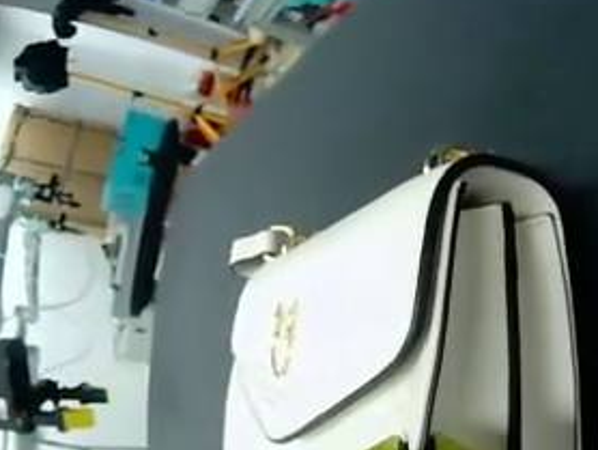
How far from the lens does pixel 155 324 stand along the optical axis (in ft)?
2.892

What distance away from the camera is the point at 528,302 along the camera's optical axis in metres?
0.126

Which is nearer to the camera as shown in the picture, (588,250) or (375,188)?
(588,250)

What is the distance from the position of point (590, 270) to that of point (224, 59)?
3814 mm

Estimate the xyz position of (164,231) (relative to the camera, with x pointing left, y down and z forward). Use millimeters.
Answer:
(490, 16, 1606)

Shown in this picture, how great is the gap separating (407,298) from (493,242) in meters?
0.035

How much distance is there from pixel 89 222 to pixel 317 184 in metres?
3.151

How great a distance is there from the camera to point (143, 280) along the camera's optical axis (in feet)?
4.995

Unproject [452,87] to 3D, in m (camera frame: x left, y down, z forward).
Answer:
(-0.079, -0.076, 0.229)

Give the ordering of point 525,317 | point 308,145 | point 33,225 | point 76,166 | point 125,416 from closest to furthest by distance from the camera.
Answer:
point 525,317, point 308,145, point 33,225, point 125,416, point 76,166

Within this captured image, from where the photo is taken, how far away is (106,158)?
3325mm

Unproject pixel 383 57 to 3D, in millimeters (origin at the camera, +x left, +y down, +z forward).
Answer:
(-55, -120, 306)

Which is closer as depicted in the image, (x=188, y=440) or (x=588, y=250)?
(x=588, y=250)

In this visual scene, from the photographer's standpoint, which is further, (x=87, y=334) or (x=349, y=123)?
(x=87, y=334)

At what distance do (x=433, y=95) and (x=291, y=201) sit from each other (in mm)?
167

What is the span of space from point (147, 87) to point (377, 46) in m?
3.767

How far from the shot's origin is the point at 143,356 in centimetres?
277.0

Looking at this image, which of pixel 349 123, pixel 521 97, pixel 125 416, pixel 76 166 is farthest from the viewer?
pixel 76 166

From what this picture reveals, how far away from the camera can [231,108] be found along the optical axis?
352.6cm

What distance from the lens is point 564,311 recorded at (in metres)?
0.122

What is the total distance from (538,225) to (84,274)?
2974 millimetres

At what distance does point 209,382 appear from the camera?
484mm

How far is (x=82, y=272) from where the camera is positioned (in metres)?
2.696
